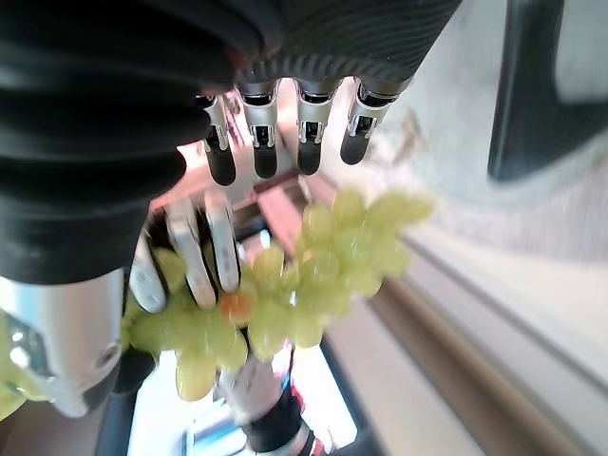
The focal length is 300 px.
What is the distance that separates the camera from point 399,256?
12.6cm

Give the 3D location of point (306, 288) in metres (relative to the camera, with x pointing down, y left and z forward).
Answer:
(0.028, -0.011, 0.183)

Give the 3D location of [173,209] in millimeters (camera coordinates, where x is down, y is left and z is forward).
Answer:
(-17, 59, 153)

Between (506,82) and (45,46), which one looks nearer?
(45,46)

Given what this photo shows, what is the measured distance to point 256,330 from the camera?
182 mm

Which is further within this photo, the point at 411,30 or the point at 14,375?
the point at 14,375

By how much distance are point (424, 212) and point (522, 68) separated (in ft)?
1.684

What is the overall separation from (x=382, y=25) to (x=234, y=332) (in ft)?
0.521

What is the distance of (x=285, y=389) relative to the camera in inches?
11.52

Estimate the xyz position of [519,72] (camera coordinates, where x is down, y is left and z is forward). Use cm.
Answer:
(-26.3, -35.7, 46.6)

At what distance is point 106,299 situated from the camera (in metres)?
0.067

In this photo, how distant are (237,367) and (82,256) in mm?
148

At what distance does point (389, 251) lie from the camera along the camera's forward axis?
0.425 ft

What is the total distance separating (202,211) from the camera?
0.163 metres

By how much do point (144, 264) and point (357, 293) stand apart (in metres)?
0.108

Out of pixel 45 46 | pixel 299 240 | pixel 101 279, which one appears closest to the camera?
pixel 45 46

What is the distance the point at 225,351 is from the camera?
6.91 inches

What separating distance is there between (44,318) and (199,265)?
102mm

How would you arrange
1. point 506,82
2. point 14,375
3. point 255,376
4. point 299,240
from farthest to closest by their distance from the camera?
point 506,82 → point 255,376 → point 299,240 → point 14,375

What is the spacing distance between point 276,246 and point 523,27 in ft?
1.698

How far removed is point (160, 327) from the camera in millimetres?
166

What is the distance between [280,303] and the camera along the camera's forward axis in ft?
0.611

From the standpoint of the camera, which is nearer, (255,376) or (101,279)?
(101,279)
